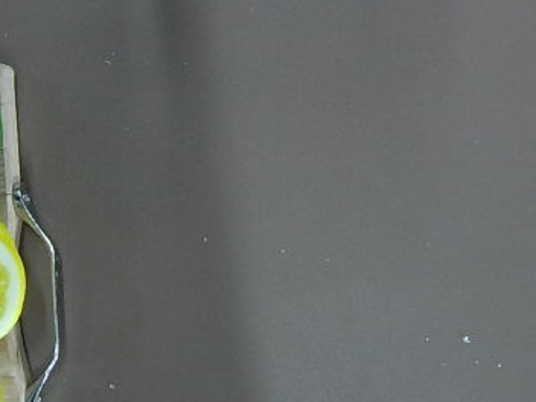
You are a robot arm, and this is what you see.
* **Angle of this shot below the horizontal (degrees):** 85
